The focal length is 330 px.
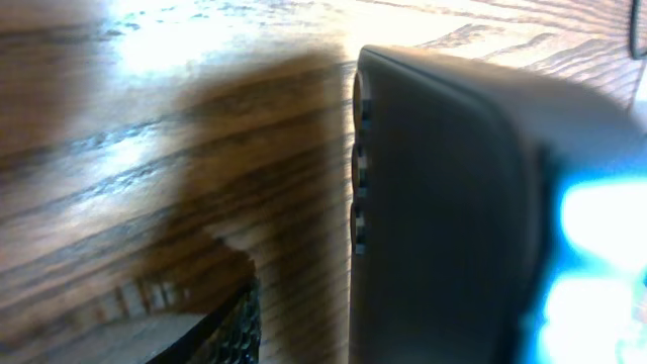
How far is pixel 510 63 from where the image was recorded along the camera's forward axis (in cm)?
15.6

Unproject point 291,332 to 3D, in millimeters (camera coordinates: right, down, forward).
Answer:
(-11, 52, 113)

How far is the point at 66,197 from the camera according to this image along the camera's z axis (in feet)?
0.203

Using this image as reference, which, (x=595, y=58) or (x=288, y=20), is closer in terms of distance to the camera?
(x=288, y=20)

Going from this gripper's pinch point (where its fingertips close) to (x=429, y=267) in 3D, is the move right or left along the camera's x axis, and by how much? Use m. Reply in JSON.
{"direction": "right", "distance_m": 0.022}

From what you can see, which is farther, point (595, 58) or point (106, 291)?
point (595, 58)

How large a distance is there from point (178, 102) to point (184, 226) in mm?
29

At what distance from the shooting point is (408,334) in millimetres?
73

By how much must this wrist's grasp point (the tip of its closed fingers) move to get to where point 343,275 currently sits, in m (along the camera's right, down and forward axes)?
(0.008, 0.001, 0.027)

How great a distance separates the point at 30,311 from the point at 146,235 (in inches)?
0.95

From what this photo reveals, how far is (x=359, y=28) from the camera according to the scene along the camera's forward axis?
0.094 meters

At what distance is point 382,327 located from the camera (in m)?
0.090

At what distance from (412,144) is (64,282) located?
0.077m

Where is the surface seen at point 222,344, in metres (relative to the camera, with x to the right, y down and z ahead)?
(-0.020, 0.032, 0.066)

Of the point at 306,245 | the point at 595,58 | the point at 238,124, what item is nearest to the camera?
the point at 238,124

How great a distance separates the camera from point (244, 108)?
79mm

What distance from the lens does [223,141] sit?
3.08 inches

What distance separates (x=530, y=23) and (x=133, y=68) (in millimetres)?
176

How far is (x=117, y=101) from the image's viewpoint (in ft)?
0.205

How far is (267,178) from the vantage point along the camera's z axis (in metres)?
0.089

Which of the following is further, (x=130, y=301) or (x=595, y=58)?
(x=595, y=58)

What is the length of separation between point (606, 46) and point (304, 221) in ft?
0.926

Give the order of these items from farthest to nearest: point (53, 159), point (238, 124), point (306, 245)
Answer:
point (306, 245), point (238, 124), point (53, 159)

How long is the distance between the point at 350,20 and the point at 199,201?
0.063 m

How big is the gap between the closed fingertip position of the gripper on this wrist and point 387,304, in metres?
0.020

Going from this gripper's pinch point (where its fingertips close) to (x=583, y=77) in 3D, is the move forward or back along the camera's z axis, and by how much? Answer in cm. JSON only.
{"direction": "forward", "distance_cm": 13.7}

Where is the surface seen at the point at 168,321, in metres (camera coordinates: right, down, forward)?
(-0.040, 0.035, 0.083)
